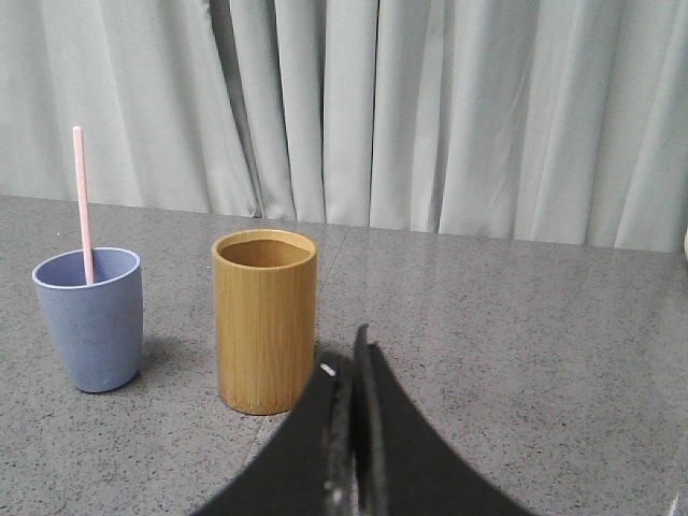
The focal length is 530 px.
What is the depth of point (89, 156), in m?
0.883
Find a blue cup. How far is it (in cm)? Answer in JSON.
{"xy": [94, 321], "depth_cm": 41.1}
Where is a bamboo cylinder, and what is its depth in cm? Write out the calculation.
Location: (256, 346)
Edge pixels: (264, 229), (264, 414)
Apparent size = 414 - 229 = 185 px
Actual size ≈ 15.1 cm
Distance = focal length · actual size / apparent size = 530 · 15.1 / 185 = 43.3 cm
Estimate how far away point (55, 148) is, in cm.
88.8
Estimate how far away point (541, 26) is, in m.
0.716
